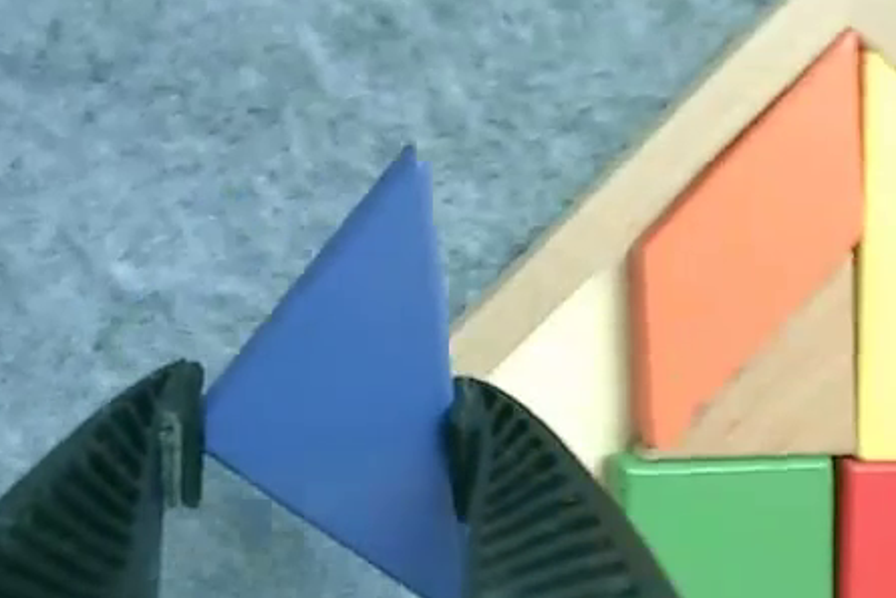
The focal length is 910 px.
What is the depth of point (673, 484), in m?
0.158
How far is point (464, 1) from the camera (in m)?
0.161
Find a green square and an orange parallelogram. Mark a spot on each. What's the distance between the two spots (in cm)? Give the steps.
Green square: at (727, 516), depth ≈ 15.8 cm
Orange parallelogram: at (748, 226), depth ≈ 15.4 cm
Offset across the image ≈ 5.0 cm
Depth offset = 15.8 - 15.4 = 0.4 cm
Straight-line distance = √(offset across the image² + depth offset²) = √(5.0² + 0.4²) = 5.0 cm
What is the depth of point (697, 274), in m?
0.155
